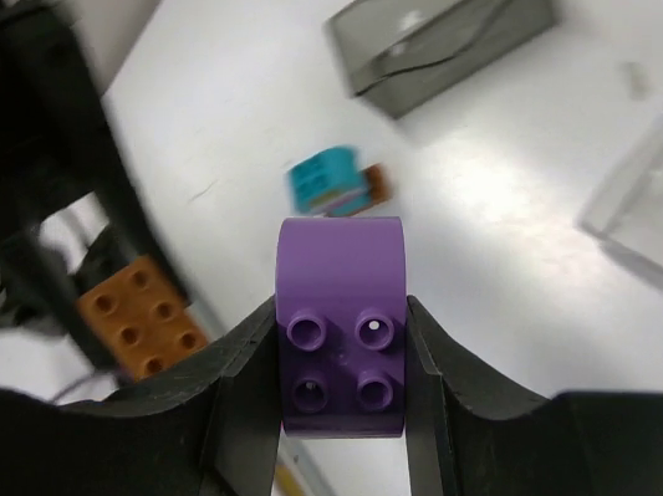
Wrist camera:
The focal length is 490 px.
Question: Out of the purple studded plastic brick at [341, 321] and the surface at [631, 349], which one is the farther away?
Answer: It would be the surface at [631, 349].

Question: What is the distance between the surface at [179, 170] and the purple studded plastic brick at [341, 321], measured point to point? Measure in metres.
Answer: Best guess: 0.498 metres.

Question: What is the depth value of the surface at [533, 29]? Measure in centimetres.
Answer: I'd estimate 34.9 centimetres.

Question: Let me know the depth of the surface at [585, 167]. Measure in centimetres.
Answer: Somewhere near 32.6 centimetres.

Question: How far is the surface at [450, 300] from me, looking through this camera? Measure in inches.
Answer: I'd say 14.4 inches.

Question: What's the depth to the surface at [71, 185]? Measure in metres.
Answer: Somewhere near 0.217 metres.

